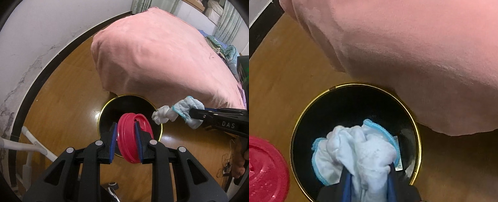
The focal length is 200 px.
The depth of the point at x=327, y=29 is 29 centimeters.
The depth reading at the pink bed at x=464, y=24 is 19 centimeters.
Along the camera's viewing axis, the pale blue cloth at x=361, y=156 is 11 centimeters out.
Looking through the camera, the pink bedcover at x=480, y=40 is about 18 centimeters away.
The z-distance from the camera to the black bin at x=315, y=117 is 41 centimeters.
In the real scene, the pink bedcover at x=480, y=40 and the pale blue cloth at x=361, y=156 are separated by 17 centimeters, point to point.
